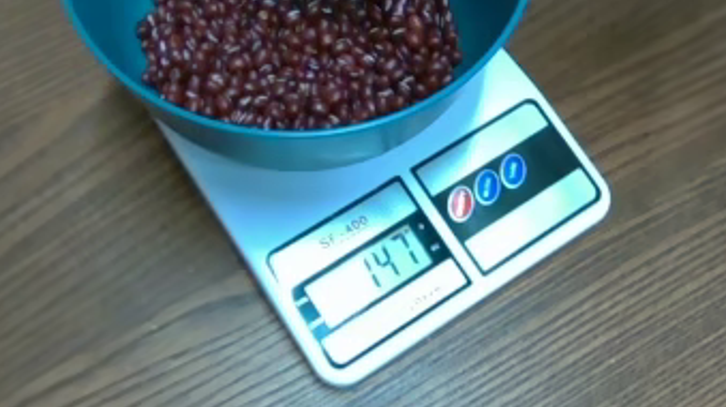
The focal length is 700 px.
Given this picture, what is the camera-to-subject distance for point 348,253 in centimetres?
28.8

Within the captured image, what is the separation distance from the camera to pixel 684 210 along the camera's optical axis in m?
0.325

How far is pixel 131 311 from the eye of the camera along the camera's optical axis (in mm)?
293

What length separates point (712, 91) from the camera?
0.352m

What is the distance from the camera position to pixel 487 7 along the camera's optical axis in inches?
10.83

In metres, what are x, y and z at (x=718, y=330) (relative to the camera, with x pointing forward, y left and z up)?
(0.302, -0.155, -0.056)

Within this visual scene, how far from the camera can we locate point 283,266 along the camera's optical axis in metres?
0.284

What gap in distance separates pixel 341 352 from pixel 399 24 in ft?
0.444

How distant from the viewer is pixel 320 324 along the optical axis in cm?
27.7

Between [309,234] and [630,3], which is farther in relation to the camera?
[630,3]

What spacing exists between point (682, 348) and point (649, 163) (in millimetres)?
88

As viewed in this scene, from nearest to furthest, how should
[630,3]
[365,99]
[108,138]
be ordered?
[365,99], [108,138], [630,3]

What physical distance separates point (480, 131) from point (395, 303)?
0.086 m

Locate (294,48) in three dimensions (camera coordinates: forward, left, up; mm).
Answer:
(285, 28, 62)

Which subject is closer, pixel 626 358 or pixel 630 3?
pixel 626 358

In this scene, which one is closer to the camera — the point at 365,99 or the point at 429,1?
the point at 365,99

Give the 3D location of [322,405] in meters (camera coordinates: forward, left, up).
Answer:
(0.282, 0.017, -0.083)

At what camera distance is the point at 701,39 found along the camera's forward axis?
0.364 m

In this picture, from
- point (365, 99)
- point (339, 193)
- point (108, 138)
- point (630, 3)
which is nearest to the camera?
point (365, 99)

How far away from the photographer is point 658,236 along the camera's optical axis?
0.319m

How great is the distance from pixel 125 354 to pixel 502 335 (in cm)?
16.0

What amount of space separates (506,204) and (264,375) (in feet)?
0.414

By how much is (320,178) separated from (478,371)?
0.345ft
